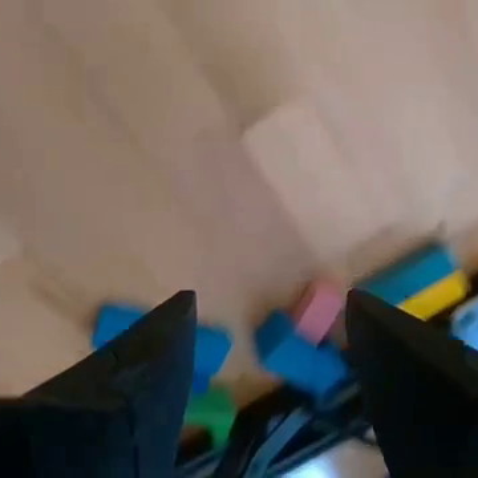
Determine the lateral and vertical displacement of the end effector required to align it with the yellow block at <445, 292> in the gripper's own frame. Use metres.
right by 0.142 metres / down by 0.090 metres
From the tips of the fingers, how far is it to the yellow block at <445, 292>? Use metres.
0.244 metres
